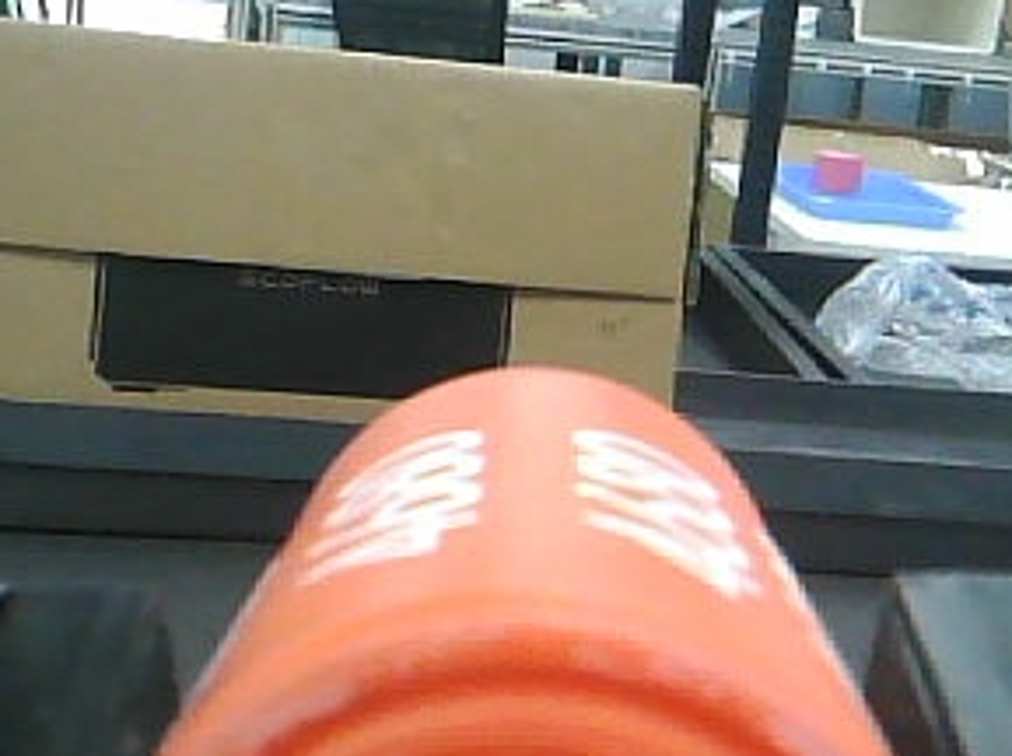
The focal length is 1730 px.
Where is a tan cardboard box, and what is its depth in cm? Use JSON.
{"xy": [148, 222], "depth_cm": 96.1}
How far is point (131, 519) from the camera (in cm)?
97.4
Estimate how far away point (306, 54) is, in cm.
96.5
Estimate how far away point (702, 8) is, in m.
1.93
